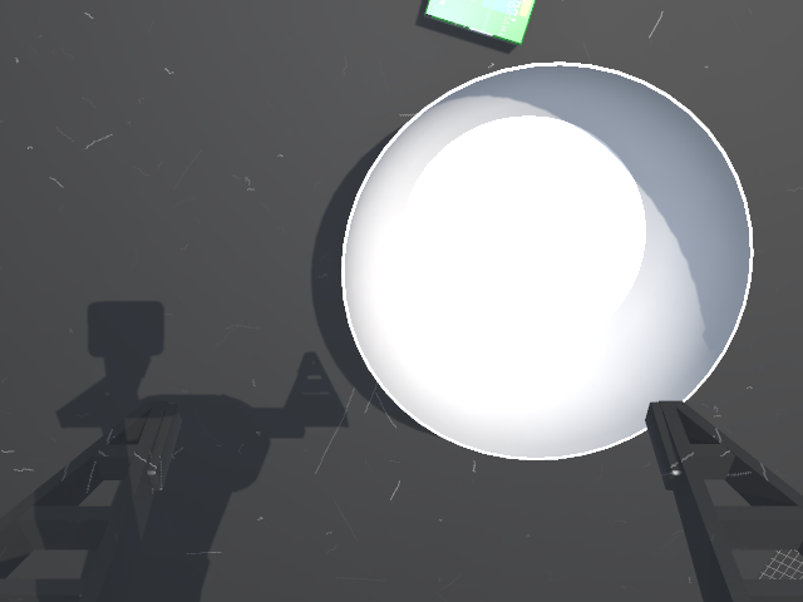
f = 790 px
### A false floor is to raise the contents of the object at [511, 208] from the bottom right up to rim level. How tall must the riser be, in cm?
About 8.6 centimeters.

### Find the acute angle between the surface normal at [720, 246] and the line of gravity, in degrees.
About 78°.

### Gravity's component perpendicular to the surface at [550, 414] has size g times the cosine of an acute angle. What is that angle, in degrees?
About 72°.

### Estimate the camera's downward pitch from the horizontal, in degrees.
About 73°.

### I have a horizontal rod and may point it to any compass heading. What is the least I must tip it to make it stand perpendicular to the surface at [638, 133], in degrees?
About 28°.

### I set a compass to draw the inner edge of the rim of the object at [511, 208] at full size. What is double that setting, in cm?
About 21.3 centimeters.

